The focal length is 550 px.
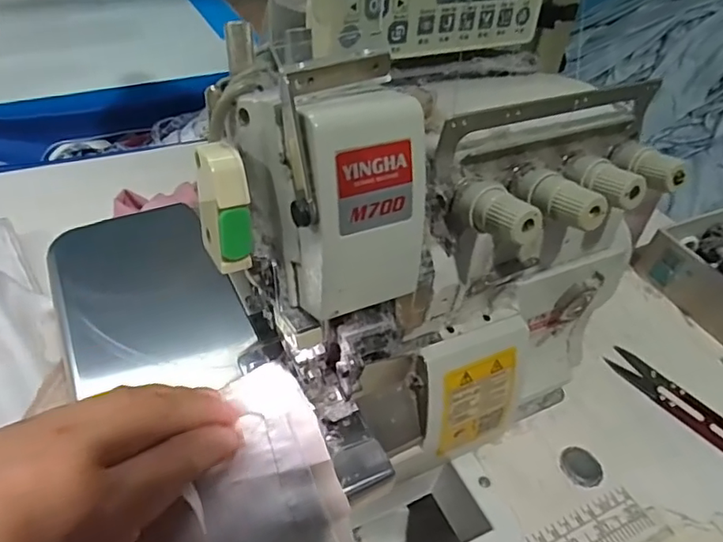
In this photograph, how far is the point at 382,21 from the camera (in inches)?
11.00

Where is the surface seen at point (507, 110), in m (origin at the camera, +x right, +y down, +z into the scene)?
(0.063, -0.072, 0.248)

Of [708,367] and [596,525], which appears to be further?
[708,367]

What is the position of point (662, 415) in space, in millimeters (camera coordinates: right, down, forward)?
(215, 103, 432)

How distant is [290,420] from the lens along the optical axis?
0.826 ft

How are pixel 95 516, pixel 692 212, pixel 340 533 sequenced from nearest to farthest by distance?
pixel 95 516 < pixel 340 533 < pixel 692 212

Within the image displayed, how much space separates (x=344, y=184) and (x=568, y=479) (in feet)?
0.933

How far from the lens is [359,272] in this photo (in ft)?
0.733

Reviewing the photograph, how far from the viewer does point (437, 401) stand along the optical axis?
1.011ft

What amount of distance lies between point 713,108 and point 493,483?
5.699 feet

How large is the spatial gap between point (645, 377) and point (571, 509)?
13.9cm

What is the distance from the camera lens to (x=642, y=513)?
0.374m

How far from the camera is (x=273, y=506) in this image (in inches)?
9.09

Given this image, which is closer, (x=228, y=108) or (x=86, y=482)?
(x=86, y=482)

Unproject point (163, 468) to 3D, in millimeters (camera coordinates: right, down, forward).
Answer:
(-69, 68, 192)

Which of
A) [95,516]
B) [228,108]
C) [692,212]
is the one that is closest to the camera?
[95,516]

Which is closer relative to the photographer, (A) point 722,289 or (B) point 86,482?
(B) point 86,482

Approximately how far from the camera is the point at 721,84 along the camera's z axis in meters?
1.678

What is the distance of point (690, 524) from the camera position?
37.3 centimetres

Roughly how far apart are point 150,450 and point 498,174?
0.190 metres

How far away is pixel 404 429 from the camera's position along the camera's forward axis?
0.315 meters

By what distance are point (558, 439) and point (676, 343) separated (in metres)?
0.152

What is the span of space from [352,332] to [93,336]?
0.435ft
